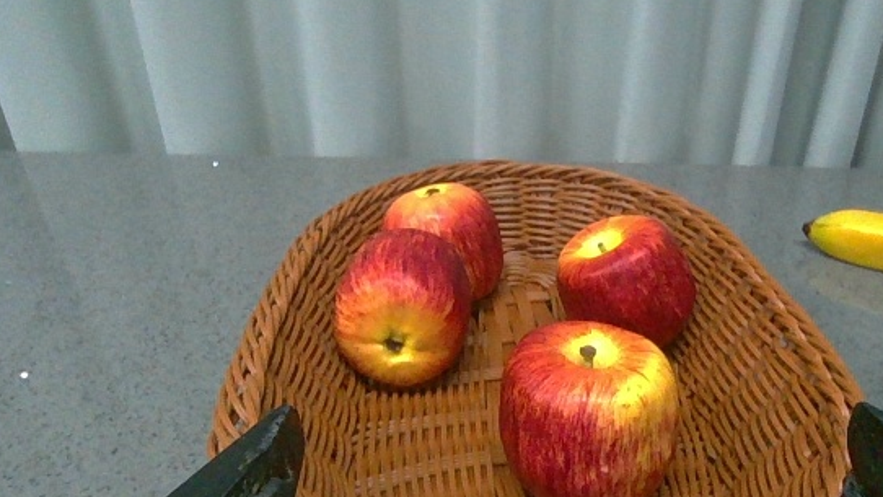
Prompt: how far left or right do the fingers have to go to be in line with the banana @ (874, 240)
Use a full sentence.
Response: Laterally, the banana @ (874, 240) lies away from the gripper tips by 0.25 m to the right.

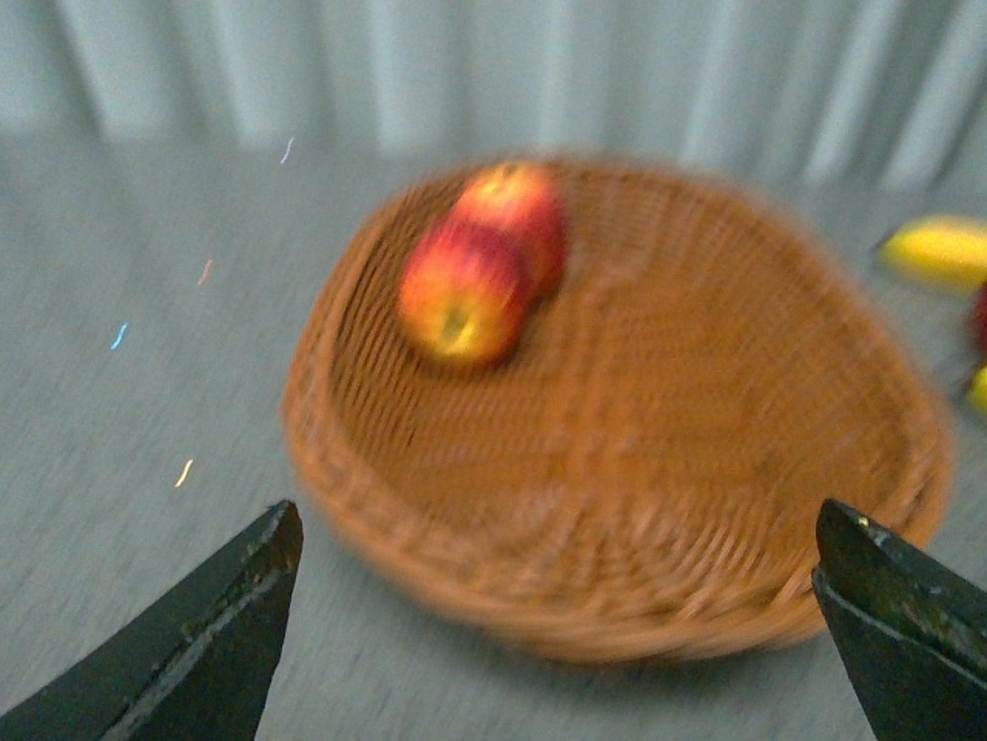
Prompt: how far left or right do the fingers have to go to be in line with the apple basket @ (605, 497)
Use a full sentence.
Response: Laterally, the apple basket @ (605, 497) lies away from the gripper tips by 0.04 m to the right.

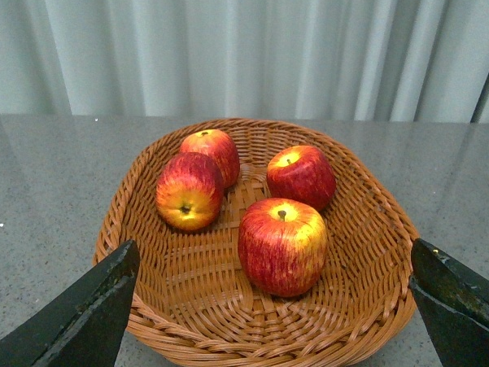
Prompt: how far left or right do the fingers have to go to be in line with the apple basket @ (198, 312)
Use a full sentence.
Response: Laterally, the apple basket @ (198, 312) lies away from the gripper tips by 0.04 m to the left.

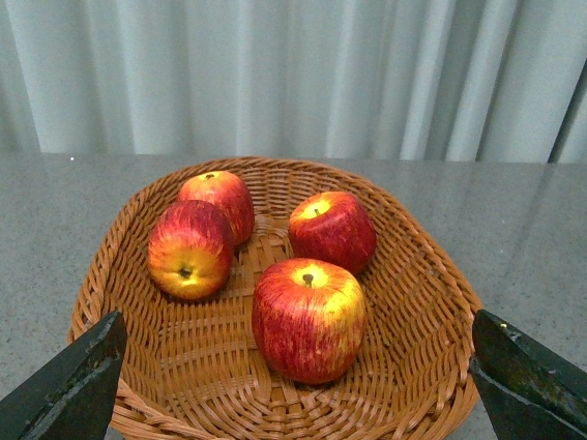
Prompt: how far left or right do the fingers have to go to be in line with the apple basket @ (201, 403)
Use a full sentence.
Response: Laterally, the apple basket @ (201, 403) lies away from the gripper tips by 0.04 m to the left.

